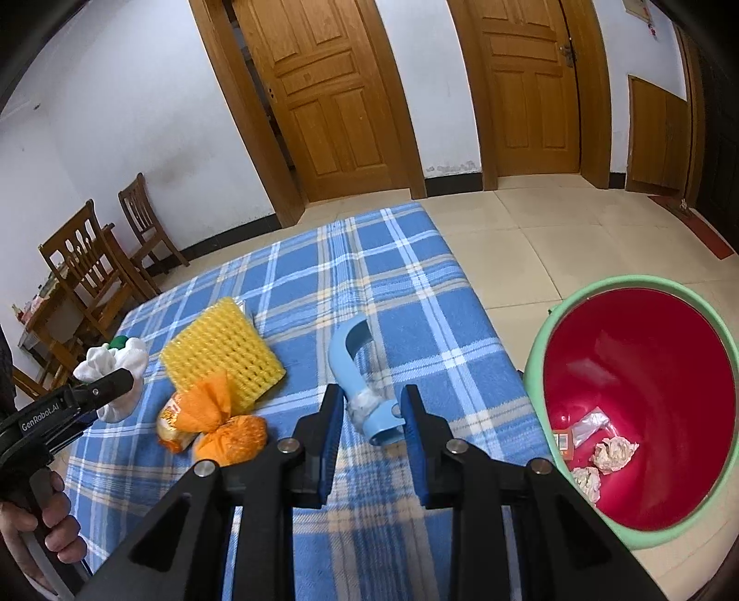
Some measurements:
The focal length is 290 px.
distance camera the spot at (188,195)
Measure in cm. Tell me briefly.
Roughly 162.7 centimeters from the viewpoint.
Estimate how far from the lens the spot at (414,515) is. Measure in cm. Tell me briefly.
Estimated at 11.8 centimeters.
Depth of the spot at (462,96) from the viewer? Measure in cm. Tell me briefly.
The camera is 111.2 centimeters from the spot at (462,96).
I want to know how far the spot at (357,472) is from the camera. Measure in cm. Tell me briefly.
The spot at (357,472) sits about 14.3 centimeters away.
